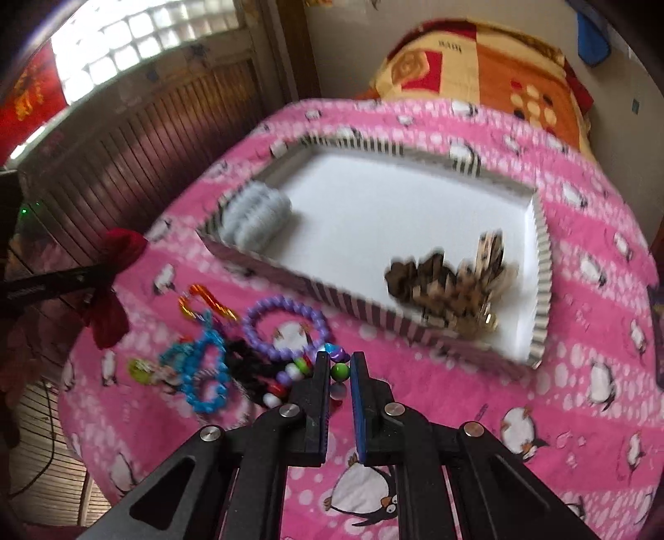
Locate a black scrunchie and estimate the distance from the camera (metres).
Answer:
(248,366), 0.178 metres

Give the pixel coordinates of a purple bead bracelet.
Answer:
(286, 327)

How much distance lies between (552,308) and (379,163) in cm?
27.8

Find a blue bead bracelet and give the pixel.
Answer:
[203, 369]

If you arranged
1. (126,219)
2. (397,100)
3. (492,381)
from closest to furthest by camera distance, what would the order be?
(492,381)
(126,219)
(397,100)

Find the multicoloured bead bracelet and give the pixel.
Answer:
[340,370]

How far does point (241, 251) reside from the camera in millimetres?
211

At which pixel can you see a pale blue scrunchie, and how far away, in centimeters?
(257,216), 23.4 centimeters

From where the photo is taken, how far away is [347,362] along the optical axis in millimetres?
124

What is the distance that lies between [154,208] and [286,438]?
560mm

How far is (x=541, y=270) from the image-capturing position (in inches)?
6.71

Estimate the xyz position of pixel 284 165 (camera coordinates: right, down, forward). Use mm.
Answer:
(-68, -178, 316)

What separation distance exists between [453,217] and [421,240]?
0.06 m

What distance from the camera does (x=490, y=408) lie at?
5.84 inches

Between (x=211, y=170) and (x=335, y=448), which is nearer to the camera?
(x=335, y=448)

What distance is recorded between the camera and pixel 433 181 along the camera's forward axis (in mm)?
283

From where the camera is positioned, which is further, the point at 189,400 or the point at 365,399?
the point at 189,400

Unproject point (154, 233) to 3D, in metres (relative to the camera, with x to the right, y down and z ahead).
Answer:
(-0.273, -0.093, 0.313)

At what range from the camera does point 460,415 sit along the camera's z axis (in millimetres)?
151

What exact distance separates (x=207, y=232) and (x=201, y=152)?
1.279ft

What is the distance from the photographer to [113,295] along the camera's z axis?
0.511 feet

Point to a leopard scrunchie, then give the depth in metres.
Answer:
(452,283), 0.129 metres

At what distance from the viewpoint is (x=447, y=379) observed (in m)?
0.17
